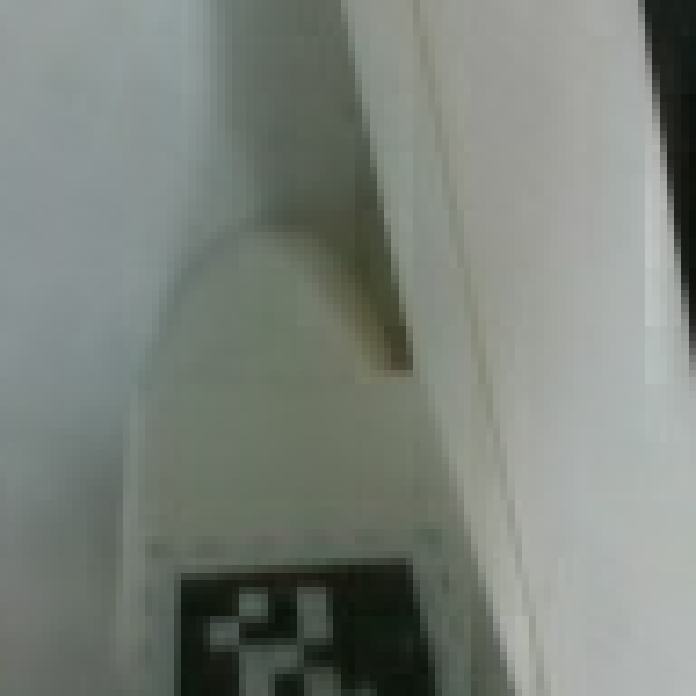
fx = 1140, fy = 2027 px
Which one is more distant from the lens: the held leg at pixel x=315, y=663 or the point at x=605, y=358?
Depth comparison of the held leg at pixel x=315, y=663 and the point at x=605, y=358: the farther is the point at x=605, y=358.

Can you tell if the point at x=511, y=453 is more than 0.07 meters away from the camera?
Yes

